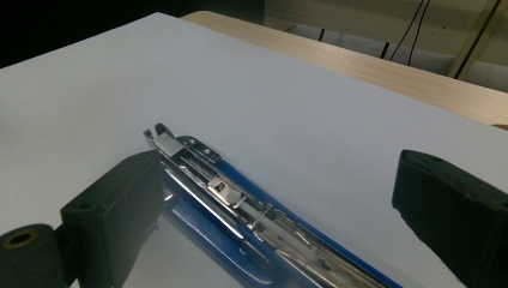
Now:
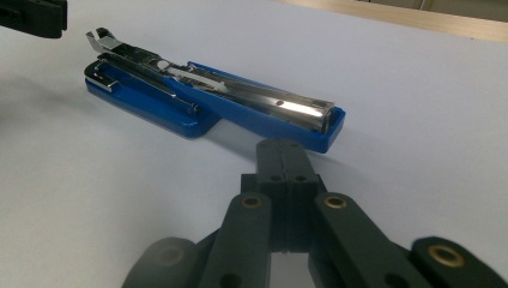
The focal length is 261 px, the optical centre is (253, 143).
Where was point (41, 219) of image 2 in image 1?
out of view
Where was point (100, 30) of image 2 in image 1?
[158, 126]
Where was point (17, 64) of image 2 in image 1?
[65, 133]
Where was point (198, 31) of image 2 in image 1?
[258, 111]
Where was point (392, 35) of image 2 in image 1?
[497, 148]
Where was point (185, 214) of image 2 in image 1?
out of view
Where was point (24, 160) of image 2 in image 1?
out of view
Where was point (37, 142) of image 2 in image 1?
hidden
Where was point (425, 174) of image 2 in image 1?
out of view
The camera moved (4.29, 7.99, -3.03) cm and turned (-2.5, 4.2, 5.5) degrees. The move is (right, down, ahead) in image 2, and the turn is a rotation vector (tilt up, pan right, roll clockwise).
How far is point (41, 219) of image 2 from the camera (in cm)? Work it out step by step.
Match in image 1: out of view, so can't triangulate
Depth by eye: about 14.3 cm
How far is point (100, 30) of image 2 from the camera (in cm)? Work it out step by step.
Match in image 1: (158, 126)
Lens distortion: small
Without the rotation = (158, 126) rotated by (2.5, -4.2, -5.5) degrees = (134, 124)
Disparity in y = 124 - 30 = 94 px
Pixels from centre = 124 - 143 = -19 px
Depth = (focal length * move down - pixels from centre * move ahead) / disparity = (261 * 7.99 - (-19) * (-3.03)) / 94 = (2085.39 - 57.57) / 94 = 2027.82 / 94 = 21.6 cm
